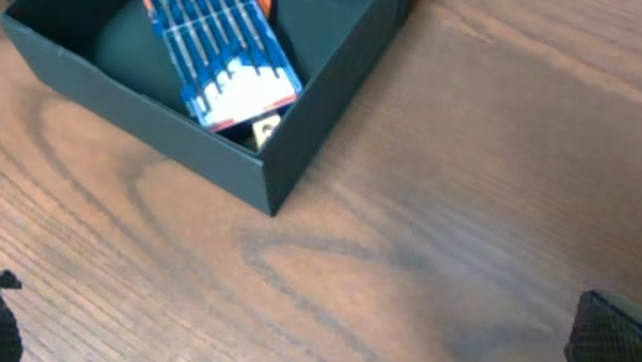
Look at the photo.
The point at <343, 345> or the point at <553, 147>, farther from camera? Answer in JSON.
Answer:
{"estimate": "point at <553, 147>"}
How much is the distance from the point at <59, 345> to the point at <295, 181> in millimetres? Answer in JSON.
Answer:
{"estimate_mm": 168}
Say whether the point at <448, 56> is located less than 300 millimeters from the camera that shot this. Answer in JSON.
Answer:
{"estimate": false}
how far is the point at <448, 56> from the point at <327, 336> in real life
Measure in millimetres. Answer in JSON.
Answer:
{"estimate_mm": 220}
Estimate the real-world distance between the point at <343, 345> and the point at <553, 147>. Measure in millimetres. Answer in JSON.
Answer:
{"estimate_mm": 194}
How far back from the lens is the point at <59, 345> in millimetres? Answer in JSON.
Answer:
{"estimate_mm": 334}
